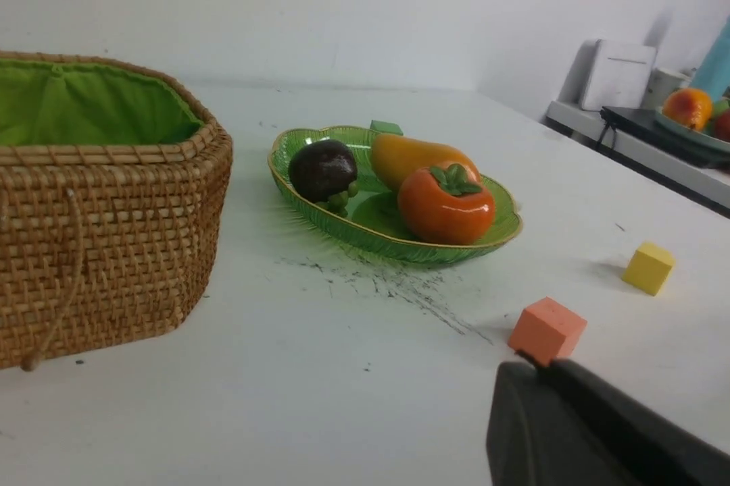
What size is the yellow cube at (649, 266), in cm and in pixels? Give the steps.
Actual size: about 4.6 cm
Endpoints: (639, 288), (660, 247)
Size in pixels = sqrt((660 - 639)^2 + (288 - 247)^2) = 46 px
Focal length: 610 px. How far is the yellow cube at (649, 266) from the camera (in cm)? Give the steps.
Depth = focal length * actual size / size in pixels = 610 * 4.6 / 46 = 61.0 cm
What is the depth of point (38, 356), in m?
0.332
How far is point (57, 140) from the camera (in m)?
0.438
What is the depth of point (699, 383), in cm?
48.0
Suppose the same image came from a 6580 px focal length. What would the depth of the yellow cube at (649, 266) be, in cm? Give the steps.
Depth = focal length * actual size / size in pixels = 6580 * 4.6 / 46 = 658.0 cm
